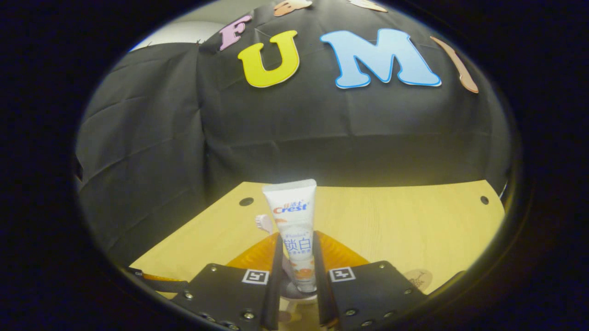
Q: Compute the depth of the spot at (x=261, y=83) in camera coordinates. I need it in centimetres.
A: Roughly 53.9 cm.
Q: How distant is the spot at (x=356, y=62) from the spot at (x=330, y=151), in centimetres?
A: I get 38.8 cm.
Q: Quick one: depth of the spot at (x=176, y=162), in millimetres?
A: Estimated at 660 mm.
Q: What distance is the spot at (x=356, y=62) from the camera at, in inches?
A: About 13.5 in.
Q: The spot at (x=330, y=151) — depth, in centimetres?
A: About 52.8 cm from the camera.
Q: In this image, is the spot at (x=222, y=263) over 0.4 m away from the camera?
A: nope
